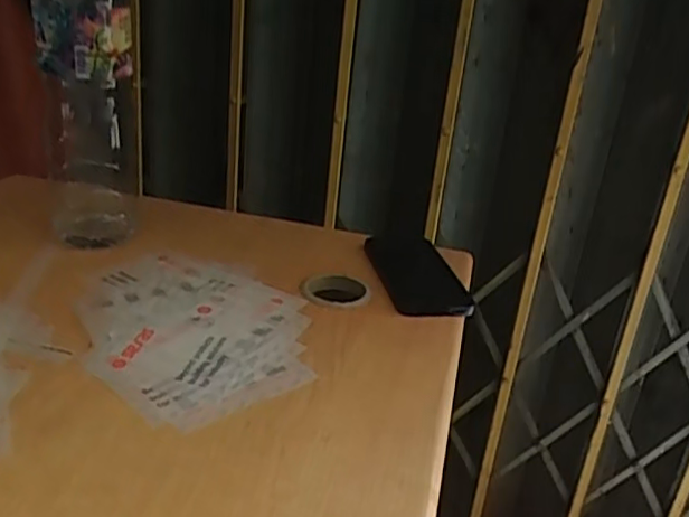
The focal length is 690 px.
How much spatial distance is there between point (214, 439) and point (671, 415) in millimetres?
1028

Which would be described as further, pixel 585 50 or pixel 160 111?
pixel 160 111

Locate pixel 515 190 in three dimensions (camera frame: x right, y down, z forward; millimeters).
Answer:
(311, -123, 1263)

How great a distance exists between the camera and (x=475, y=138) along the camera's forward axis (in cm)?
102.8

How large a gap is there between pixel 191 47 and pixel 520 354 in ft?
2.261

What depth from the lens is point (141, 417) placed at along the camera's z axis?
0.471 m

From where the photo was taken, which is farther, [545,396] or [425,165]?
[545,396]

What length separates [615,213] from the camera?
3.710ft

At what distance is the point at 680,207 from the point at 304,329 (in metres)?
0.672

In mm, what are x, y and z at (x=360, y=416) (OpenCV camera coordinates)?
(12, 113, 492)

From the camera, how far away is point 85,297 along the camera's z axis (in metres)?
0.597

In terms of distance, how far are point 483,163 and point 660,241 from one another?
11.08 inches

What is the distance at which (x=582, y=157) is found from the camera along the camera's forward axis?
1.049 metres

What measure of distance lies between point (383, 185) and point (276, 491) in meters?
0.687

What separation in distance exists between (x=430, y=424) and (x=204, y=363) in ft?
0.578

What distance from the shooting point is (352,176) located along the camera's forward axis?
105.5 cm

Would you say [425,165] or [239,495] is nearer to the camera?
[239,495]

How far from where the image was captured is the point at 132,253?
2.275 ft

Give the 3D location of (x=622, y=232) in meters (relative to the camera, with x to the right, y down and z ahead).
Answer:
(0.463, -0.044, 1.154)

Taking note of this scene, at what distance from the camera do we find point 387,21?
2.600ft

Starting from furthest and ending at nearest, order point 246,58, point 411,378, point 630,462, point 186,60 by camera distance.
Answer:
1. point 630,462
2. point 186,60
3. point 246,58
4. point 411,378

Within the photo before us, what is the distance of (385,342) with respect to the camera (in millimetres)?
599

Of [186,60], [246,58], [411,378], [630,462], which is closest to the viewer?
[411,378]
